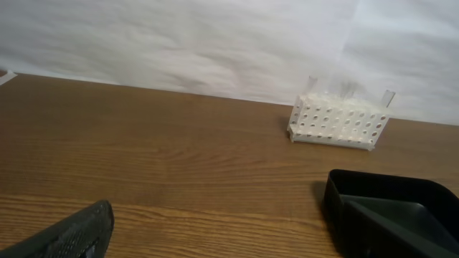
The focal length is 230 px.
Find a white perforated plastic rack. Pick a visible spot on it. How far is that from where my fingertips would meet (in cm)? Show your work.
Where the fingertips would meet: pixel (225, 215), depth ≈ 9.7 cm
White perforated plastic rack: pixel (341, 120), depth ≈ 46.0 cm
Ahead = object depth - fingertip depth = 46.0 - 9.7 = 36.3 cm
Right of the fingertips ≈ 23.2 cm
Down from the fingertips ≈ -5.4 cm
Straight-line distance = sqrt(ahead^2 + right^2 + down^2) = sqrt(36.3^2 + 23.2^2 + (-5.4)^2) = 43.4 cm
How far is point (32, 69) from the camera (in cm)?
60.1
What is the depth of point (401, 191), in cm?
35.5
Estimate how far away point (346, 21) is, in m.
0.534
